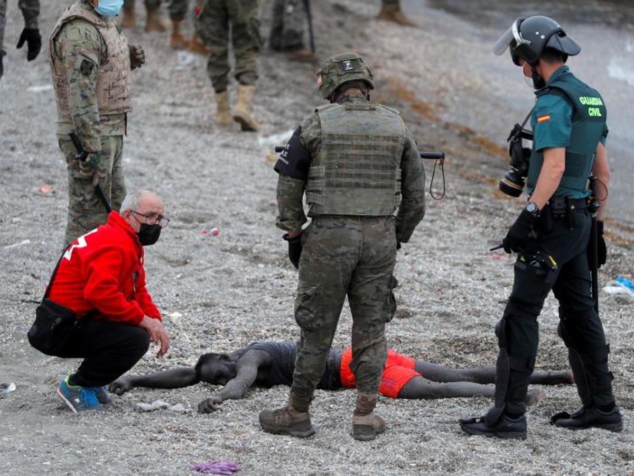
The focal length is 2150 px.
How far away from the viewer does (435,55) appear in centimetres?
3425

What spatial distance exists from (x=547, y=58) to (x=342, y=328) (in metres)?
4.51

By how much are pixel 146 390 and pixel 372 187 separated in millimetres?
2722

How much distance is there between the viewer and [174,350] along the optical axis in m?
13.6

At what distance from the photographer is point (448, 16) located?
40935 mm

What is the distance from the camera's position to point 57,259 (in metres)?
16.4

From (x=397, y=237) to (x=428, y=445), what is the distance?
1049 mm

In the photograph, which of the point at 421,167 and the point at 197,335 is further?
the point at 197,335

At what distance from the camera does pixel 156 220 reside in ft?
35.7

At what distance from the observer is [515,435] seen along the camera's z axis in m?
10.7

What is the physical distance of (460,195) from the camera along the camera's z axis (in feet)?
72.1

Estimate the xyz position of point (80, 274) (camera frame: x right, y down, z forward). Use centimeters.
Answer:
(-118, 18, 1073)

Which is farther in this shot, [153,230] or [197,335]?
[197,335]

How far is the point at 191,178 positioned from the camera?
71.6 feet

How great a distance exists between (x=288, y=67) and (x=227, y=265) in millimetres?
14893

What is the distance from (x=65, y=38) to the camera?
519 inches

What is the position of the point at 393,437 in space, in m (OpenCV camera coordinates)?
(0.38, 0.99, 10.69)

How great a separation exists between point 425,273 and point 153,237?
6352 mm

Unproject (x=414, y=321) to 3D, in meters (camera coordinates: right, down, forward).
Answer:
(0.67, 0.58, 14.89)

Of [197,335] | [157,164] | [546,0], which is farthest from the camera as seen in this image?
[546,0]

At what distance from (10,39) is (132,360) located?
69.4 feet

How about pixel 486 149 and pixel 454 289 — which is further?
pixel 486 149

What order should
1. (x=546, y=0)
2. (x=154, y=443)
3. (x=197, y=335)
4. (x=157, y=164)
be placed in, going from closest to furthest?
(x=154, y=443) → (x=197, y=335) → (x=157, y=164) → (x=546, y=0)
